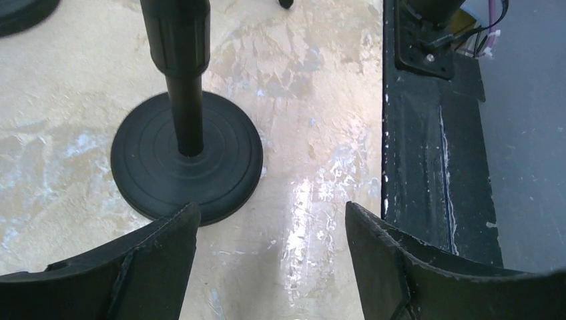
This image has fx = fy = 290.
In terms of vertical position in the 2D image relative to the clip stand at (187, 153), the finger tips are further down.
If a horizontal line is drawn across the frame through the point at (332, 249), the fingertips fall above it.
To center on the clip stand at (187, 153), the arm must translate left.
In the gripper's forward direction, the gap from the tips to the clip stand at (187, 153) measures 6.2 cm.
